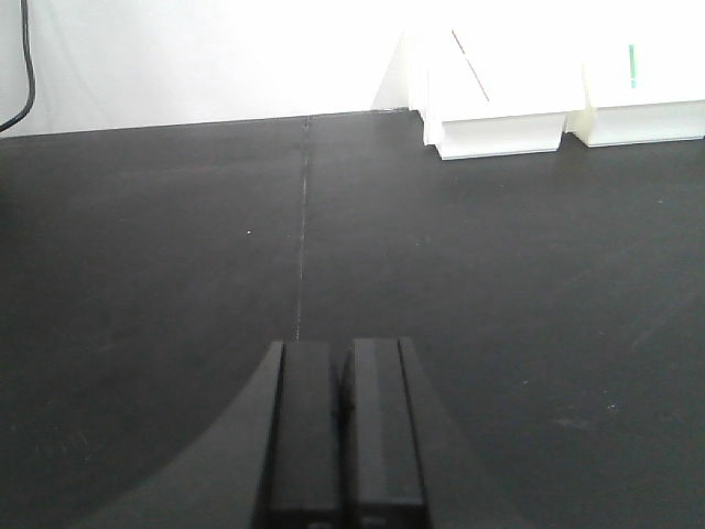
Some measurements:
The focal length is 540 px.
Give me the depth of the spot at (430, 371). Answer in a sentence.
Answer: It's 33.0 centimeters away.
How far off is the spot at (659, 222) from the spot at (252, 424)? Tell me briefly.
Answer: About 47.6 centimeters.
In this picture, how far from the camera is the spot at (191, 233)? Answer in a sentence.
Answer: The camera is 50.4 centimeters from the spot at (191, 233).
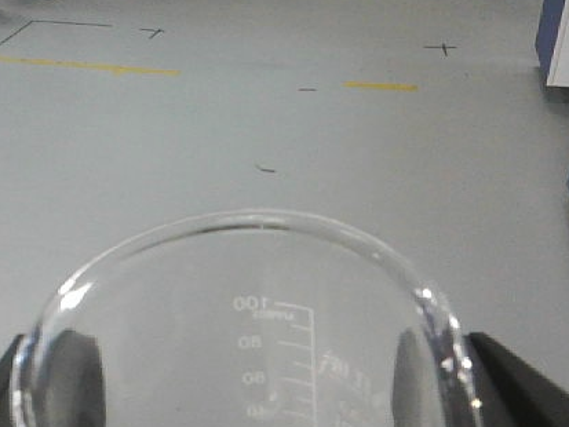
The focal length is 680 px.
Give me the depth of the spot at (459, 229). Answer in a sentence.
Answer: It's 190.6 centimeters away.
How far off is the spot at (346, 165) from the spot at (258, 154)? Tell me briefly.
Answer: About 29.3 centimeters.
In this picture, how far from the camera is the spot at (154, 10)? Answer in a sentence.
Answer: The camera is 344.3 centimeters from the spot at (154, 10).
